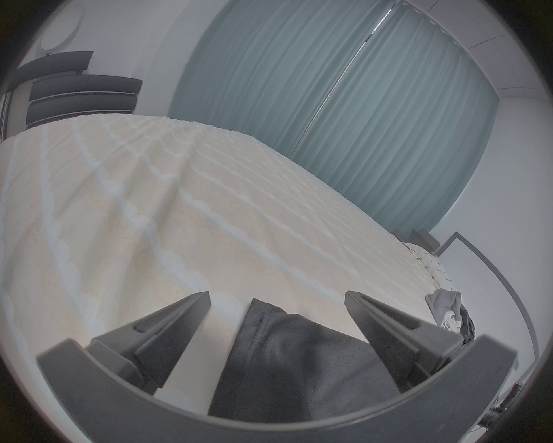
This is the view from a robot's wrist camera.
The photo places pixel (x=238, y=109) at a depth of 47.0 inches.
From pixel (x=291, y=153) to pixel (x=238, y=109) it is 26.6 inches.
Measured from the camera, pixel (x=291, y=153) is 49.7 inches away.
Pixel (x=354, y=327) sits 5.5 inches from the camera.
